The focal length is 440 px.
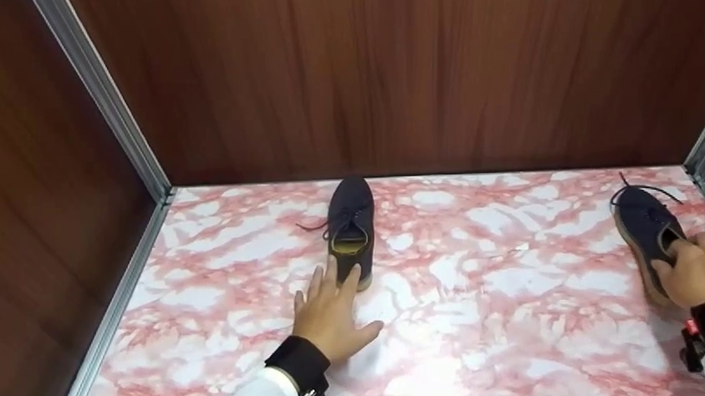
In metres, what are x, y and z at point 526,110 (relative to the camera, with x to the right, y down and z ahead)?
(0.350, -0.177, 0.868)

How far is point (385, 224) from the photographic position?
883mm

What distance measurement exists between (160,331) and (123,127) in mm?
411

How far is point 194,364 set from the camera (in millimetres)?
730

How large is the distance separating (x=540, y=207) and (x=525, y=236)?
8.7 cm

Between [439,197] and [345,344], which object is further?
[439,197]

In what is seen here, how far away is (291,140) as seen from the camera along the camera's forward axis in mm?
948

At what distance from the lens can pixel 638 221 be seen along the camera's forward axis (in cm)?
76.6

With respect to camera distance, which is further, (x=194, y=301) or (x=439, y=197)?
(x=439, y=197)

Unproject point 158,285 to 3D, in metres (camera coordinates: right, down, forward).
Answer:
(-0.360, 0.161, 0.838)

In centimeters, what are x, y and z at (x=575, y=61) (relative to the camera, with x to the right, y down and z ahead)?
(41.1, -25.0, 78.4)

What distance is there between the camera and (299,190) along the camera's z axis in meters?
0.977

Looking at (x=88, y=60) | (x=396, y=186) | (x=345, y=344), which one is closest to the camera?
(x=345, y=344)

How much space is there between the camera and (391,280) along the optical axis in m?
0.797

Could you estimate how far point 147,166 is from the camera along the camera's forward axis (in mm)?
979

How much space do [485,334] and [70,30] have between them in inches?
33.50

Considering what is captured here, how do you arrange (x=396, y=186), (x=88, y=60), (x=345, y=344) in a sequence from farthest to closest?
(x=396, y=186) > (x=88, y=60) > (x=345, y=344)

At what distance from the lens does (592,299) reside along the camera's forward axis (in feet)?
2.408

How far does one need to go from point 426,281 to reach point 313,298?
22.2 centimetres

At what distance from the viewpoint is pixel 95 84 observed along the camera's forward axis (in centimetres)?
81.3

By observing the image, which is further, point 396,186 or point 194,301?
point 396,186

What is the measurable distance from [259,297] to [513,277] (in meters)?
0.452

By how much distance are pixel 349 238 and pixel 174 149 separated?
1.571ft
